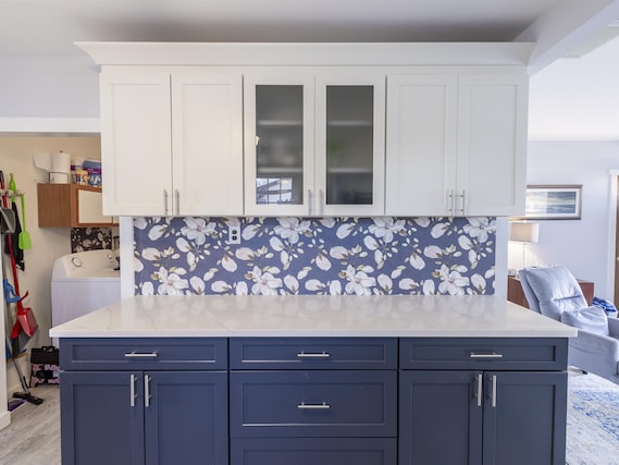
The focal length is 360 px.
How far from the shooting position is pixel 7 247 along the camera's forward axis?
2906mm

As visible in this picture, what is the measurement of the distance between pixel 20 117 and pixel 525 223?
4901 millimetres

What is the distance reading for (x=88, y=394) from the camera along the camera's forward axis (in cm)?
161

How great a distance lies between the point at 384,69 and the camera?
1.89m

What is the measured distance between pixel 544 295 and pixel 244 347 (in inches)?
104

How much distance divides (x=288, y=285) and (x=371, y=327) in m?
0.77

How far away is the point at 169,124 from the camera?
1914mm

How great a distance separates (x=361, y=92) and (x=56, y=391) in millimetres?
3450

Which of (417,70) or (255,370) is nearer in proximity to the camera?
(255,370)

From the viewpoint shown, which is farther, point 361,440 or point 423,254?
point 423,254

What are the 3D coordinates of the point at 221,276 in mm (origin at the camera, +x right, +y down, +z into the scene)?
(-558, 276, 2255)

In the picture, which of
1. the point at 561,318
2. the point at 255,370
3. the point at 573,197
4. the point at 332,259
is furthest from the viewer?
the point at 573,197

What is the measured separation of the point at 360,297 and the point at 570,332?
1046mm

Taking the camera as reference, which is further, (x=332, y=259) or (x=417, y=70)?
(x=332, y=259)

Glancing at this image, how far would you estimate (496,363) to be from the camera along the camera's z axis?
5.24 ft

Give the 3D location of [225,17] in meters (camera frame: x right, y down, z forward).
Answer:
(-0.43, -1.11, 1.84)

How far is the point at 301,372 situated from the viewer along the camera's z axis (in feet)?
5.24

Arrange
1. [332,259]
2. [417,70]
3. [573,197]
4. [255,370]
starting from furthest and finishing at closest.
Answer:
[573,197], [332,259], [417,70], [255,370]

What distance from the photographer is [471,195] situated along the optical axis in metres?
1.92

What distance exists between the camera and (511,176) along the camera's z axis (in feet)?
6.26

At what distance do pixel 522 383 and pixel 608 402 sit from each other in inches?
79.3

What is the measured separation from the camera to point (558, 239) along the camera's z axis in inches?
184

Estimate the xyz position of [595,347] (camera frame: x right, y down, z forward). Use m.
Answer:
(2.14, 0.86, 2.64)
